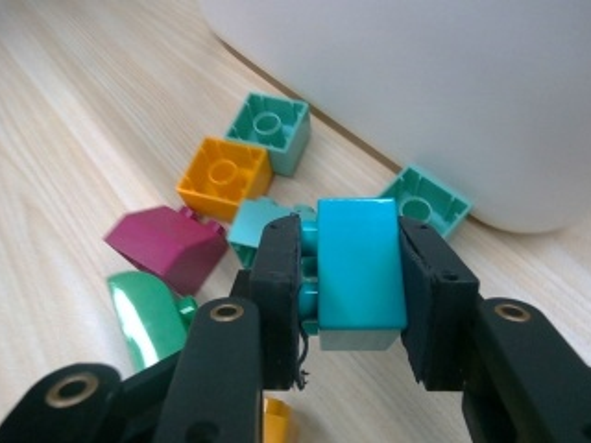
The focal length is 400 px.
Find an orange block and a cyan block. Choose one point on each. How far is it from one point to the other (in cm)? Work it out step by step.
Orange block: at (224, 174), depth ≈ 18.4 cm
Cyan block: at (361, 264), depth ≈ 9.4 cm
Difference in the image plane ≈ 6.0 cm
Depth difference = 18.4 − 9.4 = 9.0 cm
Distance = √(difference in the image plane² + depth difference²) = √(6.0² + 9.0²) = 10.8 cm
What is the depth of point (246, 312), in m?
0.070
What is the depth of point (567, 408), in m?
0.049
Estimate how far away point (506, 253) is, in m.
0.172
